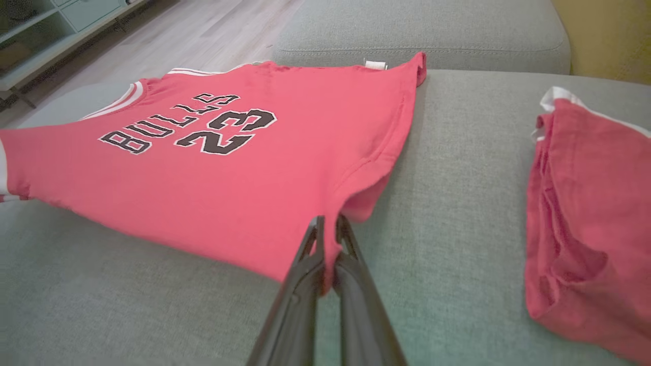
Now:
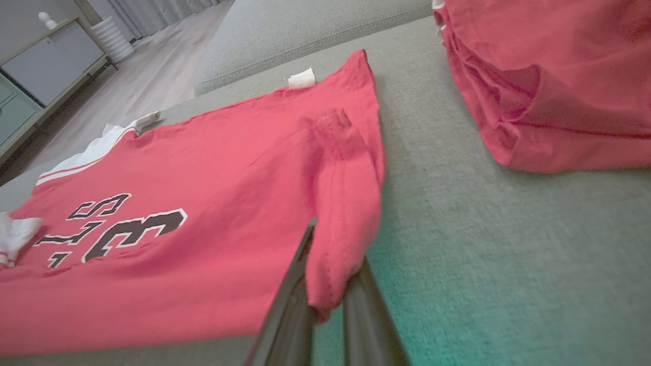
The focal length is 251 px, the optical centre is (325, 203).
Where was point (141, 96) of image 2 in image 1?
[219, 22]
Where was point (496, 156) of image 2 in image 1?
[528, 299]
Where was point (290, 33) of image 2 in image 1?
[385, 29]
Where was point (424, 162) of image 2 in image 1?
[461, 269]
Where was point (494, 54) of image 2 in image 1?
[576, 198]
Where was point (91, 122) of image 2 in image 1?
[166, 33]
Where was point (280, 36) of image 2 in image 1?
[374, 30]
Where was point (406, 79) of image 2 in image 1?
[481, 159]
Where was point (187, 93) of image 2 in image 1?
[263, 35]
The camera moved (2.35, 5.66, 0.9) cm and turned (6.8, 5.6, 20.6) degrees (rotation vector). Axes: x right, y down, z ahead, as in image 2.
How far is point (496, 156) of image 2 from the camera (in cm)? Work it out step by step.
In image 1: (528, 299)
Lens distortion: small
Corrected for the turn = (528, 299) rotated by (-6.8, -5.6, -20.6) degrees = (521, 253)
Parallax in y = 253 - 156 = 97 px
Pixels from centre = 253 - 203 = 50 px
Depth = (focal length * move down - pixels from centre * move ahead) / parallax = (251 * 5.66 - 50 * 0.9) / 97 = (1420.66 - 45) / 97 = 1375.66 / 97 = 14.2 cm
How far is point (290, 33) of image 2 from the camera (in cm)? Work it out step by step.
In image 1: (385, 29)
Lens distortion: small
Corrected for the turn = (385, 29) rotated by (-6.8, -5.6, -20.6) degrees = (302, 66)
Parallax in y = 66 - 33 = 33 px
Pixels from centre = 66 - 203 = -137 px
Depth = (focal length * move down - pixels from centre * move ahead) / parallax = (251 * 5.66 - (-137) * 0.9) / 33 = (1420.66 - (-123.3)) / 33 = 1543.96 / 33 = 46.8 cm
